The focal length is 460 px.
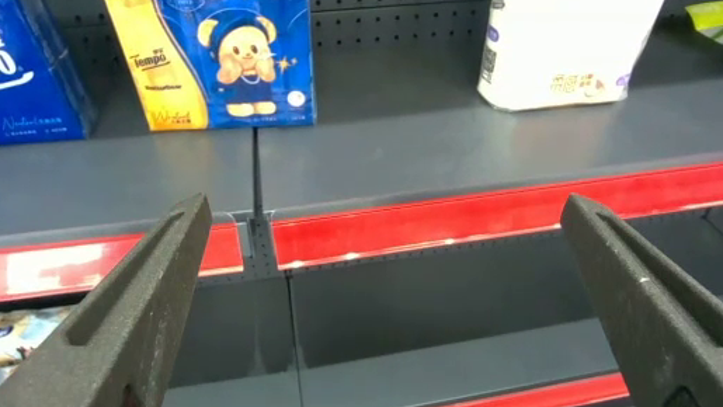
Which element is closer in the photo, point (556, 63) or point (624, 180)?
point (624, 180)

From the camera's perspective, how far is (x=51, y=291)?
0.336m

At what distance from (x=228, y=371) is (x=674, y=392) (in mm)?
702

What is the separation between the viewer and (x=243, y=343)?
0.731 meters

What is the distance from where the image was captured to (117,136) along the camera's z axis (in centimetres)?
44.1

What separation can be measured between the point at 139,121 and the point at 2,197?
142mm

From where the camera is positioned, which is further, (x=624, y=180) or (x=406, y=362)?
(x=406, y=362)

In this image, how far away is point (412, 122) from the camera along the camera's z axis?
0.465 meters

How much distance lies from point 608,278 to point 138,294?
0.104 metres

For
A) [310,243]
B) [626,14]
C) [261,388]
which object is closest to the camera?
[310,243]

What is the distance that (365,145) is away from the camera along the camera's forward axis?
432 millimetres

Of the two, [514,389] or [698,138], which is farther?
[514,389]

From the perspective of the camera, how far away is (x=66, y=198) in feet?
1.185

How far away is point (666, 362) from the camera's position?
0.086 m

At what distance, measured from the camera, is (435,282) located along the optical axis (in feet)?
2.722

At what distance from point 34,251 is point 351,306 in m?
0.531

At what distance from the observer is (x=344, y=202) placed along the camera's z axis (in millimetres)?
361

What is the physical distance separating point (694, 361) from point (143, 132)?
18.33 inches

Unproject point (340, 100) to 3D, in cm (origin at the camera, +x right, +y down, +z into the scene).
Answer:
(-2.2, -11.0, 50.0)

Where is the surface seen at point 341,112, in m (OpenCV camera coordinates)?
(-0.020, -0.093, 0.479)

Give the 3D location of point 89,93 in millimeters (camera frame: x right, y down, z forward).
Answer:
(-271, -109, 457)

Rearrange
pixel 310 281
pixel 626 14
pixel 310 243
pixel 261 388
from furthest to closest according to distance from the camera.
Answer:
pixel 310 281, pixel 261 388, pixel 626 14, pixel 310 243

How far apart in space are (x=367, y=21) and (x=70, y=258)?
42.4cm
